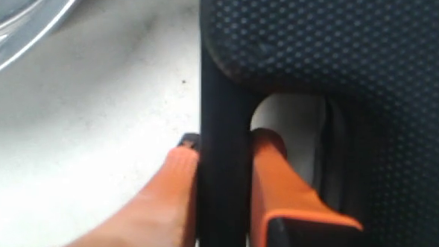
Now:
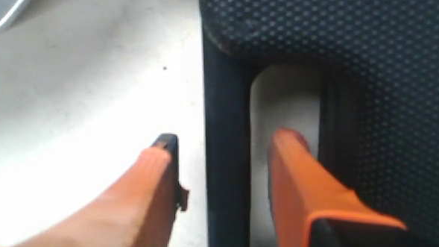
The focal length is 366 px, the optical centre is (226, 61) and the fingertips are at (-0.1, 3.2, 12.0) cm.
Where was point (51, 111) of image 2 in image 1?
[74, 121]
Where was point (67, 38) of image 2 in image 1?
[93, 51]
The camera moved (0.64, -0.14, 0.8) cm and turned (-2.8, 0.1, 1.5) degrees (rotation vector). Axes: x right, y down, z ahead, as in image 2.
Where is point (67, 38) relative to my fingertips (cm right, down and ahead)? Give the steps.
In image 1: (93, 51)
Lens distortion: small
Corrected for the turn = (93, 51) rotated by (2.8, -0.1, -1.5) degrees = (92, 37)
Parallax in x = 92 - 67 = 25 px
Pixels from centre = 92 - 226 = -134 px
Depth = (focal length * move right - pixels from centre * move ahead) / parallax = (366 * 0.64 - (-134) * 0.8) / 25 = (234.24 - (-107.2)) / 25 = 341.44 / 25 = 13.7 cm
Right of the camera = (x - centre x) * depth / focal length = (67 - 226) * 13.7 / 366 = -6.0 cm
Down from the camera = (y - centre y) * depth / focal length = (38 - 61) * 13.7 / 366 = -0.9 cm
Offset = (right, down, depth) - fingertips = (-6.0, -0.9, 13.7) - (-0.1, 3.2, 12.0) = (-5.9, -4.1, 1.7) cm
Would closing now pinch that exact spot? no
